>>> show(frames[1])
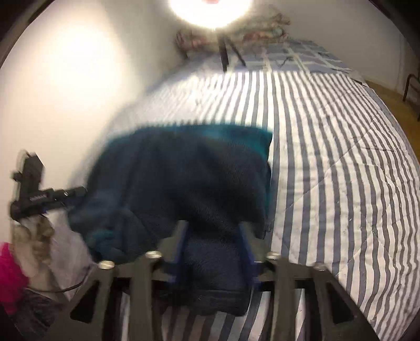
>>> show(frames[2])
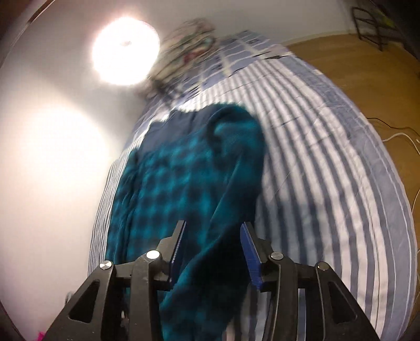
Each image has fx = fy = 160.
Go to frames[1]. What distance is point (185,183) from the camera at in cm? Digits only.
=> 16.3
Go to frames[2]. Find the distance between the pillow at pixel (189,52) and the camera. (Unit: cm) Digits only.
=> 86.5
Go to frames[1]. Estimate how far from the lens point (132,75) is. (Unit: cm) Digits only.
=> 66.2
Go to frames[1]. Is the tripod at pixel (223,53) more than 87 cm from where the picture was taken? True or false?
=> False
